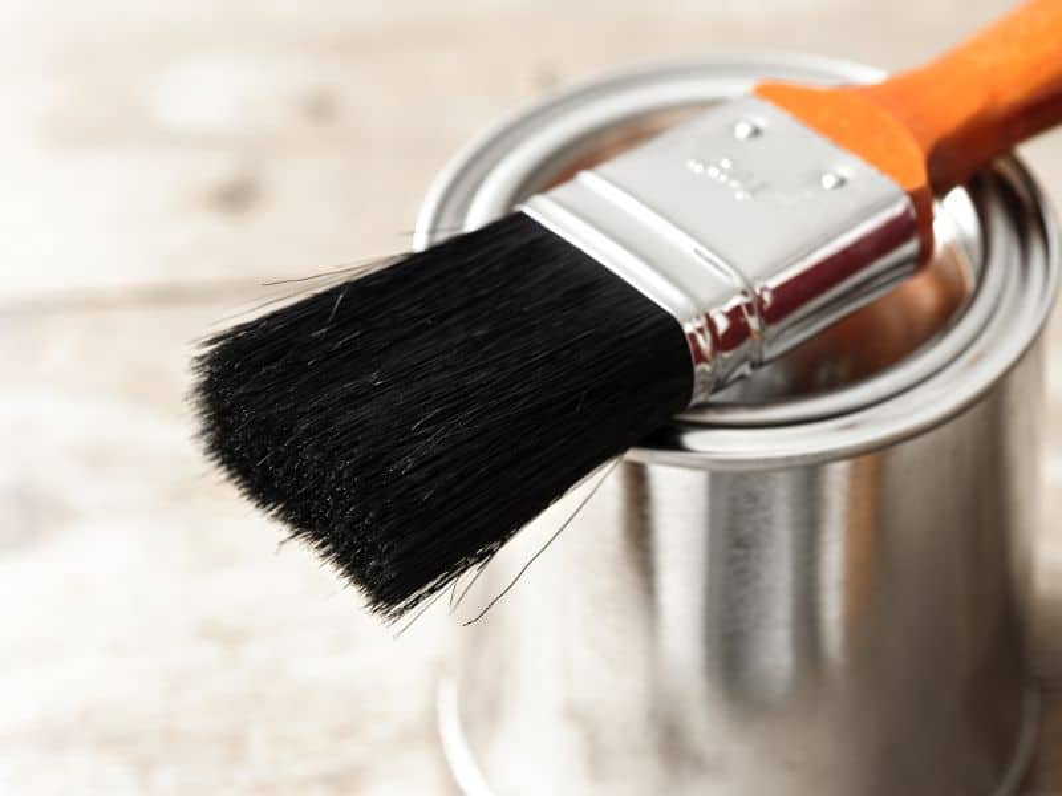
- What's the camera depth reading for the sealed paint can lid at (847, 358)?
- About 45.4 centimeters.
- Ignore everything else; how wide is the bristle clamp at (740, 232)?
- About 4.6 centimeters.
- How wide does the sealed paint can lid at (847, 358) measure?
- About 9.5 centimeters.
